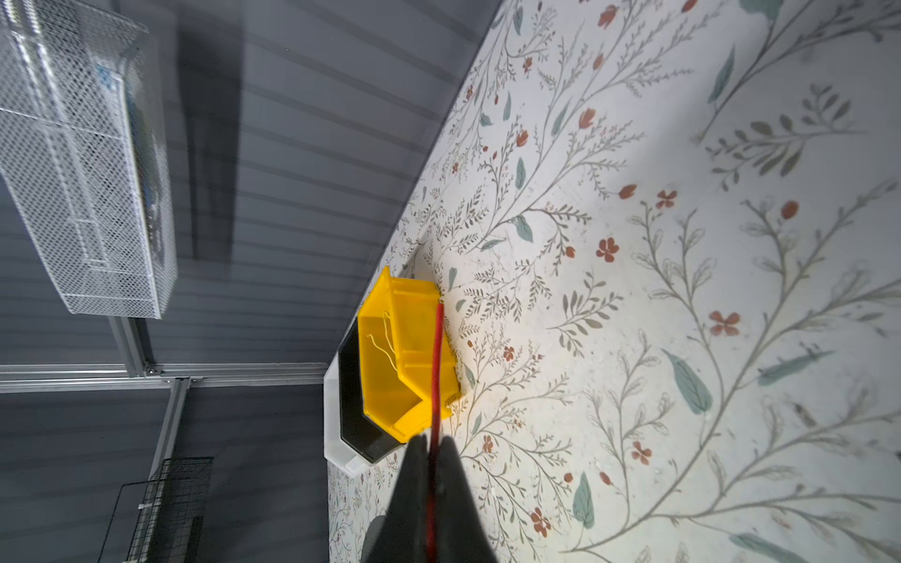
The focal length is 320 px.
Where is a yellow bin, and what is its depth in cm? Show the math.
Location: (395, 317)
Edges: (389, 434), (400, 278)
Span in the image = sqrt((400 - 389)^2 + (434 - 278)^2) = 156 px
Physical span: about 18.8 cm
Distance from the camera = focal length * physical span / span in the image = 320 * 18.8 / 156 = 38.6 cm
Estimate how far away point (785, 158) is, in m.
0.154
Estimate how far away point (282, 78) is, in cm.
42.1
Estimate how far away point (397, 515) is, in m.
0.065
